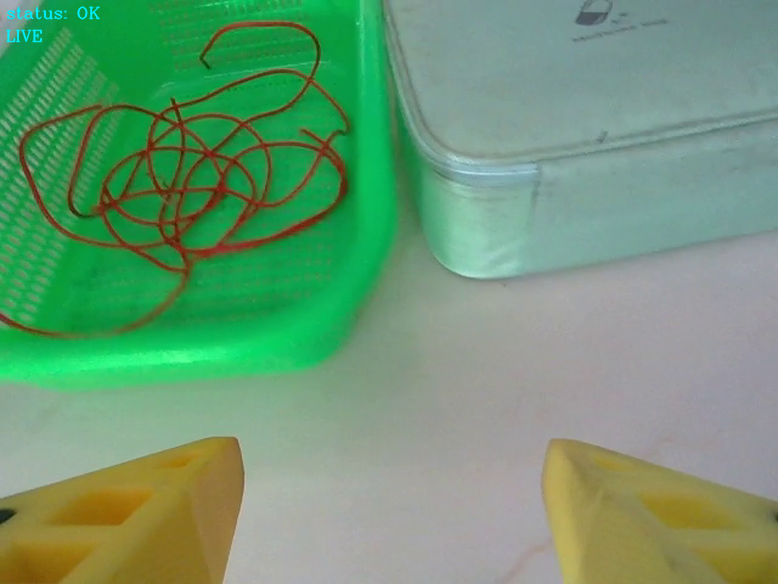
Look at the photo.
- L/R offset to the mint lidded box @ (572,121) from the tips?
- right 86 mm
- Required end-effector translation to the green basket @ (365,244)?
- left 11 mm, then up 3 mm, then forward 112 mm
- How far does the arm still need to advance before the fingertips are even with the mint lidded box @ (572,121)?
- about 172 mm
